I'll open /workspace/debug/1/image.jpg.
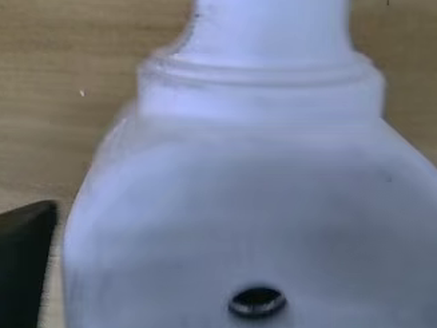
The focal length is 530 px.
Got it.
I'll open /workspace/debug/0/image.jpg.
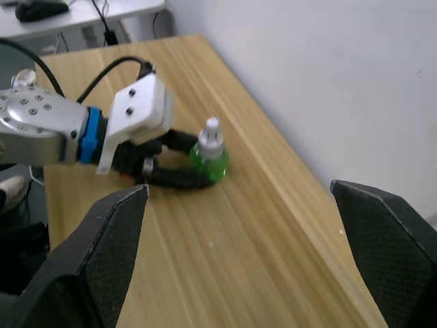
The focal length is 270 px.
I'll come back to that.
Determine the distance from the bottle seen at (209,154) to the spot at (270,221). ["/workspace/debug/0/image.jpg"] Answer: Around 3.8 inches.
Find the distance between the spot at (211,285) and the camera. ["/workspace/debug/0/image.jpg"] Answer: Around 9.2 inches.
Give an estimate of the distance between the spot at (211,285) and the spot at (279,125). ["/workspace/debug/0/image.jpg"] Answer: Roughly 10.0 inches in a straight line.
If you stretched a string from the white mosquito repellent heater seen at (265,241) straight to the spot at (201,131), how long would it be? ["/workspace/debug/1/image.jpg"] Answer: They're about 0.7 inches apart.
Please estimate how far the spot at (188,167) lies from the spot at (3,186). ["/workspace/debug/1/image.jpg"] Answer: Around 2.3 inches, point to point.
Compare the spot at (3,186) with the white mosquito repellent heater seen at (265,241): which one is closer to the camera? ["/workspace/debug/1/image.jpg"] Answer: The white mosquito repellent heater seen at (265,241), I think.
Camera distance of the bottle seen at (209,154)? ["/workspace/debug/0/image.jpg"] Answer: About 11.5 inches.
